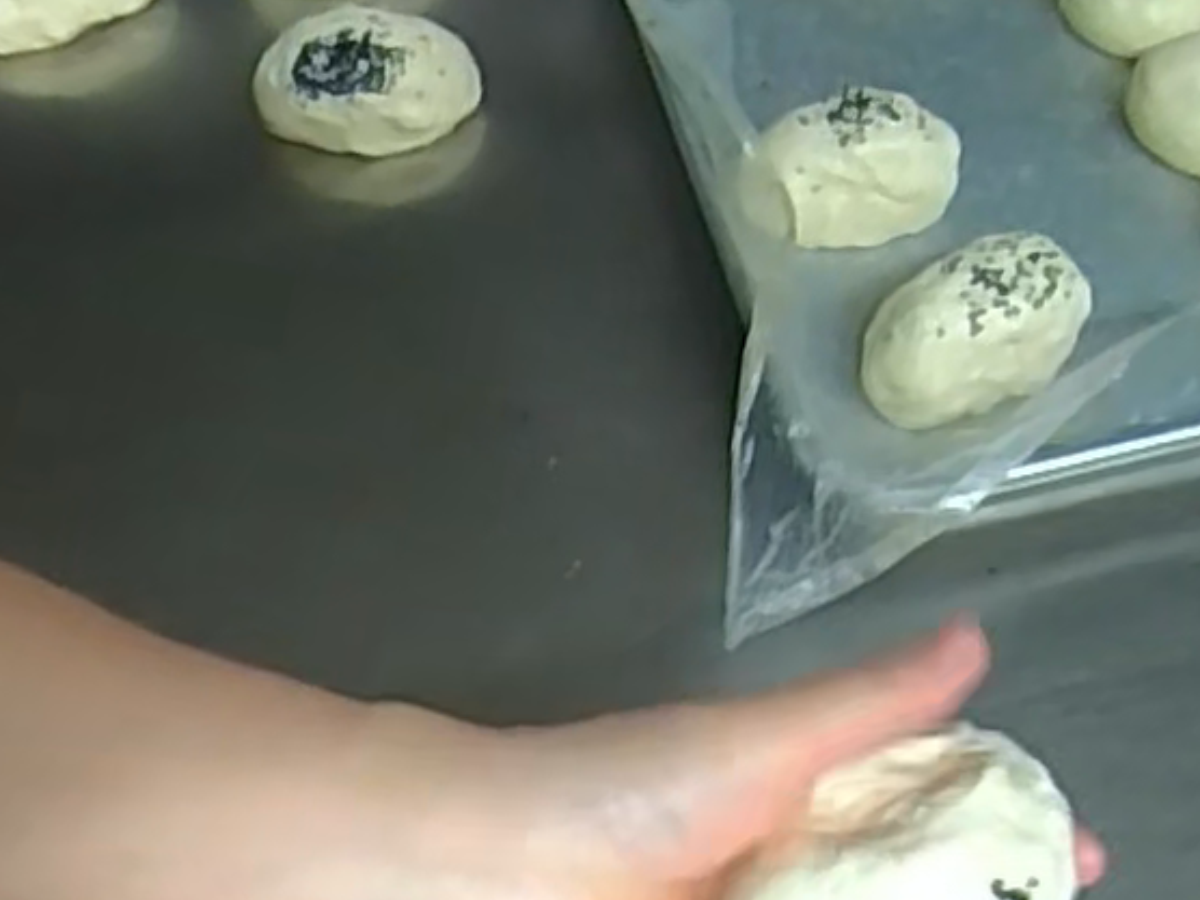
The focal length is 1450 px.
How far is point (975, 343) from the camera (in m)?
0.521
